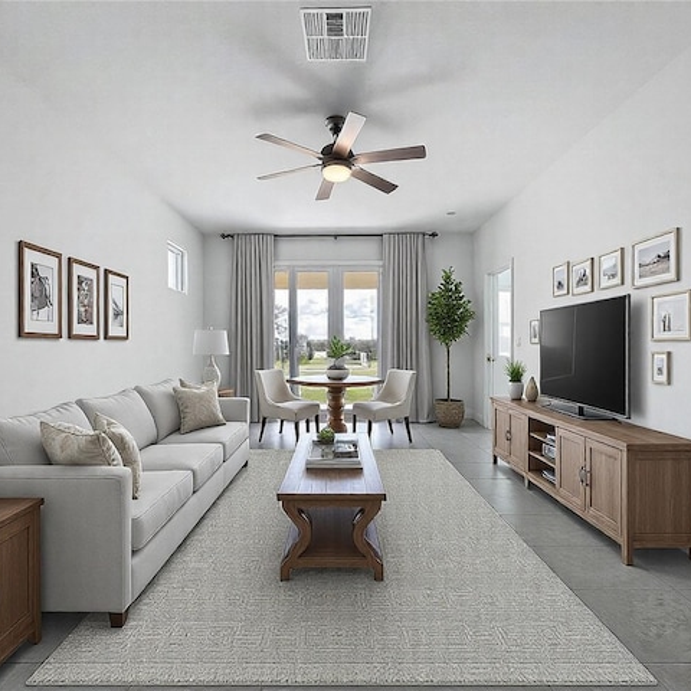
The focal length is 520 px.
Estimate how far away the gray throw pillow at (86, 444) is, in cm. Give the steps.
Endpoints: (41, 444), (115, 447)
Real size ≈ 33.2 cm
Size in the image = √((115 - 41)² + (447 - 444)²) = 74 px
Depth = focal length · real size / size in the image = 520 · 33.2 / 74 = 233.3 cm
